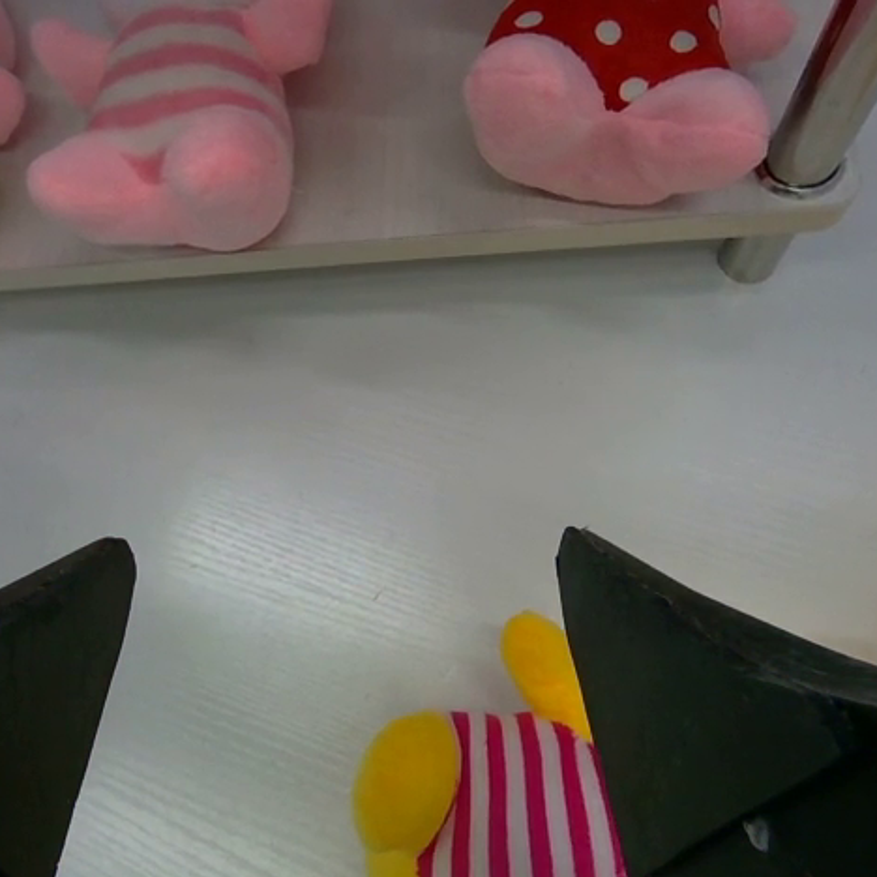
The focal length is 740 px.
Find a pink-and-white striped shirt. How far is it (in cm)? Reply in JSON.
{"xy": [180, 60], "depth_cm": 25.6}
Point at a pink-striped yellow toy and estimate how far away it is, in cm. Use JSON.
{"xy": [475, 804], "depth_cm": 22.7}
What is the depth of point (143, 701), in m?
0.322
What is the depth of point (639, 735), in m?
0.105
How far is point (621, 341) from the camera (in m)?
0.334
